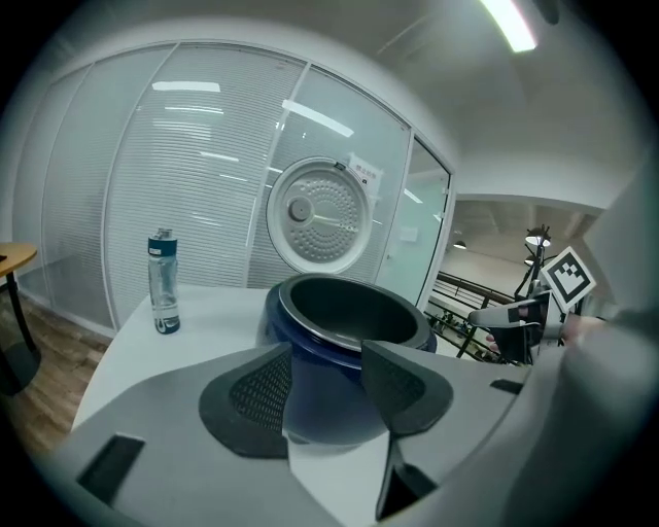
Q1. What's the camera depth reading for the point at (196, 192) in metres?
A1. 0.70 metres

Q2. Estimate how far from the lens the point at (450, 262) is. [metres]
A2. 4.78 metres

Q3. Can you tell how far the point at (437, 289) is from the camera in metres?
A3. 2.06 metres

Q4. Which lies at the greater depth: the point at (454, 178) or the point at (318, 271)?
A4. The point at (454, 178)

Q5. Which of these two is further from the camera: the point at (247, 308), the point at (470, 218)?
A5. The point at (470, 218)

